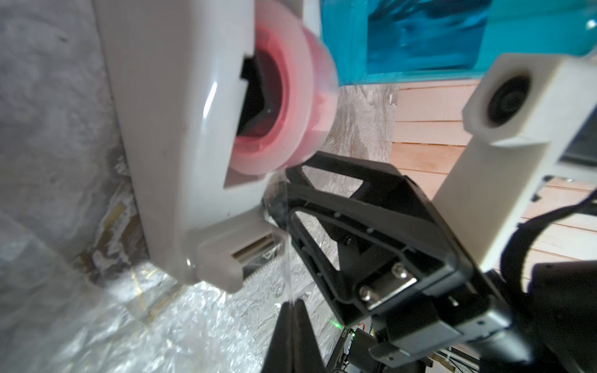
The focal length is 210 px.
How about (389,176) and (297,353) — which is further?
(389,176)

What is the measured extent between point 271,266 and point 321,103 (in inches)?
5.25

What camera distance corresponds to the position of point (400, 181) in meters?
0.14

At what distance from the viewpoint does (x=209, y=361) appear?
128 mm

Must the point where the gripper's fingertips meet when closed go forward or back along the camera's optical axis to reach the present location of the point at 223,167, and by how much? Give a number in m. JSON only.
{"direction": "back", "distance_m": 0.031}

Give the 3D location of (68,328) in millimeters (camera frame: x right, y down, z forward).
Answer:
(-77, 44, 71)

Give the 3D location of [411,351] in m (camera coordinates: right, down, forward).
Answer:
(0.057, 0.072, 0.100)

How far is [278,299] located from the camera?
0.18 metres

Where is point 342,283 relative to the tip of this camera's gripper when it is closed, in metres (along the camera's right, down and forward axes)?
(0.026, -0.005, 0.014)

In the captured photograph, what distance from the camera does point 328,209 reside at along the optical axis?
0.10 metres

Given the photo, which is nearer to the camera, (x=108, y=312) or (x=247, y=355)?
(x=108, y=312)

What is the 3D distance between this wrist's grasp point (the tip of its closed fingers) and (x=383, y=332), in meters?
0.05

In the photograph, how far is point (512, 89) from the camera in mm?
86

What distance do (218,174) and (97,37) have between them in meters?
0.05

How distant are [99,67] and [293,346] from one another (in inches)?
4.08

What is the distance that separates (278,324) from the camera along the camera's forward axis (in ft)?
0.26

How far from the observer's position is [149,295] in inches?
3.60

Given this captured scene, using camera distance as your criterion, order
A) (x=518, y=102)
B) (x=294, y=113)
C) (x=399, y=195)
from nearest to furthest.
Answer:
(x=294, y=113), (x=518, y=102), (x=399, y=195)

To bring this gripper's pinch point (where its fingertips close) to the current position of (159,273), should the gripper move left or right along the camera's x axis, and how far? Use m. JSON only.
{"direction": "left", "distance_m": 0.060}

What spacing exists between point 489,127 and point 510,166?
18 mm

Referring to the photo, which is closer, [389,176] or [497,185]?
[497,185]

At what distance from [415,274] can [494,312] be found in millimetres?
33

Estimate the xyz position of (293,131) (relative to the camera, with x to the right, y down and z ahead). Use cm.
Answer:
(0.0, -1.6, 6.2)

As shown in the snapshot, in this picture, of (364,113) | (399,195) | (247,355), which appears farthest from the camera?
(364,113)

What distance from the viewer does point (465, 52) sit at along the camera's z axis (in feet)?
0.36

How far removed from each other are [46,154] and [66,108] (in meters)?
0.01

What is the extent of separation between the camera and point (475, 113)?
0.319ft
